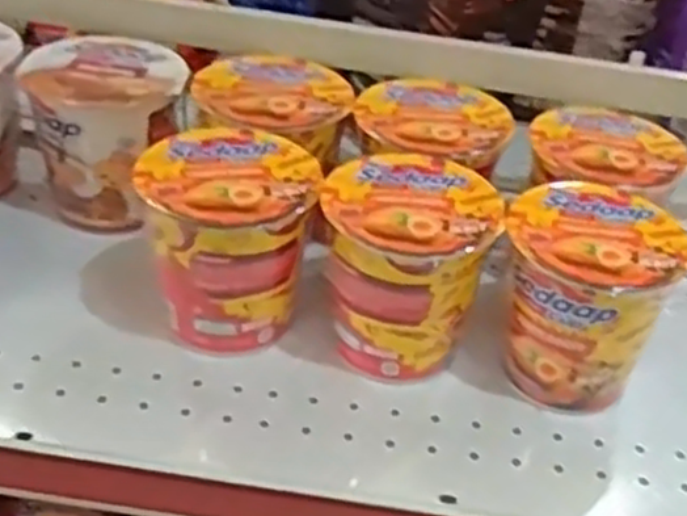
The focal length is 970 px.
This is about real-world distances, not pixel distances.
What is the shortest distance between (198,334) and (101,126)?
162 millimetres

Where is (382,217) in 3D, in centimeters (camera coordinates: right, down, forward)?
(2.3, -2.4, 56.8)

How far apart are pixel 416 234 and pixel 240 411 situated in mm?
150

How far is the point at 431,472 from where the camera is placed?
21.96 inches

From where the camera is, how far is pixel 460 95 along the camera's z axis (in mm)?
693

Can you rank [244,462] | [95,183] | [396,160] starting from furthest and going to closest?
1. [95,183]
2. [396,160]
3. [244,462]

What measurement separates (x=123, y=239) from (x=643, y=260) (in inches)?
14.21

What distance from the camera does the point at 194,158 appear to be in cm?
59.6

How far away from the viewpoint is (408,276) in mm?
551

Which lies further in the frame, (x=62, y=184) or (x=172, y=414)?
(x=62, y=184)

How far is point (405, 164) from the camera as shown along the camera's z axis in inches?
24.23

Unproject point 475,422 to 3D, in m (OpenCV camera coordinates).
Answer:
(0.081, 0.100, 0.591)

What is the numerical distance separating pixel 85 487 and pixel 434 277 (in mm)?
229

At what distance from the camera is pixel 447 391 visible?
0.609 m

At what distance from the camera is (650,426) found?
595 millimetres

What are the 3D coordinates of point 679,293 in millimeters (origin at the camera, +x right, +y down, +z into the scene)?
(248, 26, 702)

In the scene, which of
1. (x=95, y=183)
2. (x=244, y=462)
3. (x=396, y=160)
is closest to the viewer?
(x=244, y=462)

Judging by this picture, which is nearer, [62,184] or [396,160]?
[396,160]

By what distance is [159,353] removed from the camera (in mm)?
613

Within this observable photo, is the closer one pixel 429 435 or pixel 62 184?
pixel 429 435

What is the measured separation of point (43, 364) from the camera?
603 millimetres

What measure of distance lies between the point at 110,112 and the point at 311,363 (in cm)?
21.3

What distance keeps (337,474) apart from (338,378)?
74 mm
